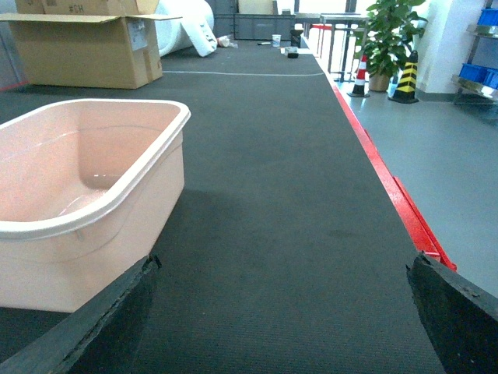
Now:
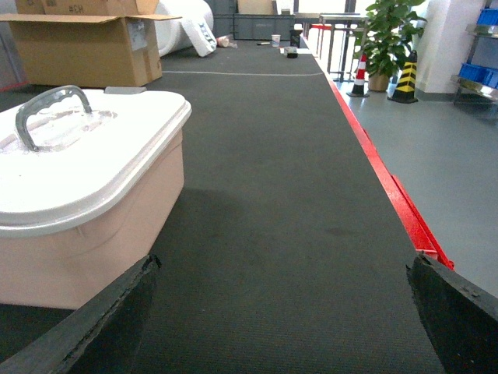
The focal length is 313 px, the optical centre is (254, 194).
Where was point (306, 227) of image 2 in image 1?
[308, 228]
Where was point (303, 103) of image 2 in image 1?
[304, 103]
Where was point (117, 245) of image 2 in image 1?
[117, 247]
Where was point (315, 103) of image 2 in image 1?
[316, 103]
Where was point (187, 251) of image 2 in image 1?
[187, 253]
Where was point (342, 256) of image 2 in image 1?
[344, 259]
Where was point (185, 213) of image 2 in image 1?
[185, 214]
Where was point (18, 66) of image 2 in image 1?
[18, 66]
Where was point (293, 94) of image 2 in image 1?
[294, 94]
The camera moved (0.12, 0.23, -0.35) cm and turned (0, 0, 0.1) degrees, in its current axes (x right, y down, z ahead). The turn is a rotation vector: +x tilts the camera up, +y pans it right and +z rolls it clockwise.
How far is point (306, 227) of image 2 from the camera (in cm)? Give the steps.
In image 1: (308, 228)
Lens distortion: small
Without the rotation = (308, 228) rotated by (0, 0, -0.1) degrees = (308, 228)
Shift in x = 308 - 306 = 2 px, too small to triangulate
Depth ~ 47.1 cm
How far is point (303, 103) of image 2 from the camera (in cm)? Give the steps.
In image 1: (304, 103)
Lens distortion: small
Without the rotation = (304, 103) rotated by (0, 0, -0.1) degrees = (304, 103)
Shift in x = 304 - 303 = 1 px, too small to triangulate
Depth ~ 105.8 cm
